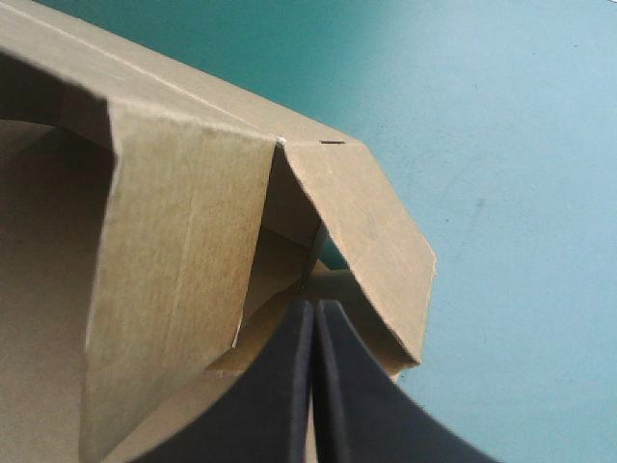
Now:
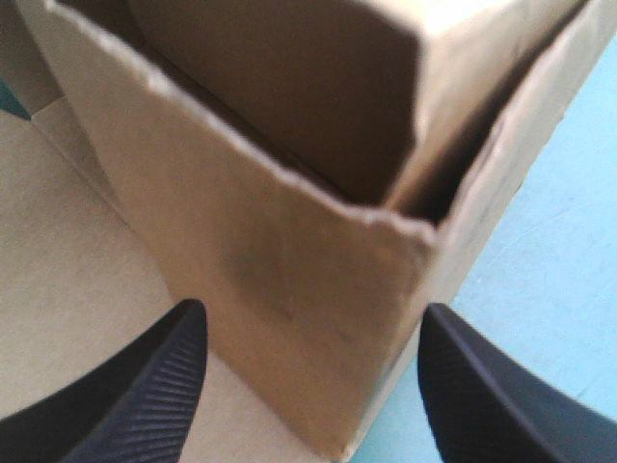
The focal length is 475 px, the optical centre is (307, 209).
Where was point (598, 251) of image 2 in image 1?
[406, 152]
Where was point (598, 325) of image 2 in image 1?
[412, 190]
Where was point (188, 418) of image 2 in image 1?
on the gripper
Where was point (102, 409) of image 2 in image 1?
on the gripper
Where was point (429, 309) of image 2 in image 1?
on the gripper
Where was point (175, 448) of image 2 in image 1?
on the gripper
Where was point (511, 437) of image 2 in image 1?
on the gripper
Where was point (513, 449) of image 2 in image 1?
on the gripper
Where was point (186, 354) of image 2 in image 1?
on the gripper
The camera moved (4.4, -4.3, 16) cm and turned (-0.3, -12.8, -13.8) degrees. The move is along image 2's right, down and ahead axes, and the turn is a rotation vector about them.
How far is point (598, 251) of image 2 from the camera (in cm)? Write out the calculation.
In image 1: (406, 152)
Lens distortion: small
Corrected for the turn = (406, 152) rotated by (0.3, 12.8, 13.8) degrees = (536, 186)
Parallax in y = 186 − 251 = -65 px
Pixels from centre = 186 − 209 = -23 px
Depth = (focal length × move down − pixels from centre × move ahead) ÷ parallax = (475 × (-4.3) − (-23) × 16) ÷ (-65) = (-2042.5 − (-368)) ÷ (-65) = -1674.5 ÷ (-65) = 25.8 cm
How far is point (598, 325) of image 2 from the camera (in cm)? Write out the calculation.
In image 1: (412, 190)
Lens distortion: small
Corrected for the turn = (412, 190) rotated by (0.3, 12.8, 13.8) degrees = (532, 227)
Parallax in y = 227 − 325 = -98 px
Pixels from centre = 227 − 209 = 18 px
Depth = (focal length × move down − pixels from centre × move ahead) ÷ parallax = (475 × (-4.3) − 18 × 16) ÷ (-98) = (-2042.5 − 288) ÷ (-98) = -2330.5 ÷ (-98) = 23.8 cm
